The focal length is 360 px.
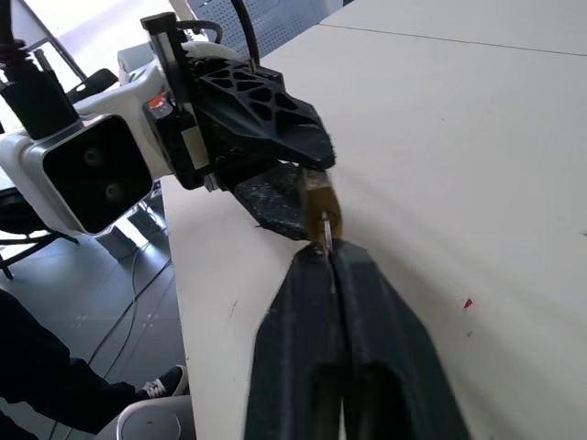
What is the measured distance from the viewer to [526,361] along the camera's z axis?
15.3 cm

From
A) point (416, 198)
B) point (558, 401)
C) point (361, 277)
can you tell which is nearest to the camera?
point (361, 277)

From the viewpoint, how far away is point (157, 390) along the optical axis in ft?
3.627

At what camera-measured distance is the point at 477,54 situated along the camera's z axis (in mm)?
336

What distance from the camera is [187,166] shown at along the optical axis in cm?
16.5

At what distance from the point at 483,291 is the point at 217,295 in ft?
0.584

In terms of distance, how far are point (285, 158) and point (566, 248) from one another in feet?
0.516

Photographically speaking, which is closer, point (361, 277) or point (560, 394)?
point (361, 277)

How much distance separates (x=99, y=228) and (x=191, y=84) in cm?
7.4

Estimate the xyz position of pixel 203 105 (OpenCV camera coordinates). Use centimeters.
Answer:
(-3.5, -4.7, 14.8)

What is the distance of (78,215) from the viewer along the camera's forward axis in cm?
15.0

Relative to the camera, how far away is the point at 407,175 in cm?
26.5

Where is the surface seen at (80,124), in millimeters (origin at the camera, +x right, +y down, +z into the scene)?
(-86, -39, 148)

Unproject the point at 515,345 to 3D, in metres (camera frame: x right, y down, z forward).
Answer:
(0.101, 0.056, 0.159)

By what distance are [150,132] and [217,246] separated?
6.10 inches

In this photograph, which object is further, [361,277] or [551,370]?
[551,370]

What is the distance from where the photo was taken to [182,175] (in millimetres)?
167

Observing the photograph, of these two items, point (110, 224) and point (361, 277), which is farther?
point (110, 224)

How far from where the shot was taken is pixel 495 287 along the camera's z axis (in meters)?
0.181

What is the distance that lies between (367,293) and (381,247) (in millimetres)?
167

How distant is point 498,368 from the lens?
156 millimetres

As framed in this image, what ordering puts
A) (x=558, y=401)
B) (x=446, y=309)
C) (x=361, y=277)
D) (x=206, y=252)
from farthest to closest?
(x=206, y=252) → (x=446, y=309) → (x=558, y=401) → (x=361, y=277)

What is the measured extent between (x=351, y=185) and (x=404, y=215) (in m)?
0.058
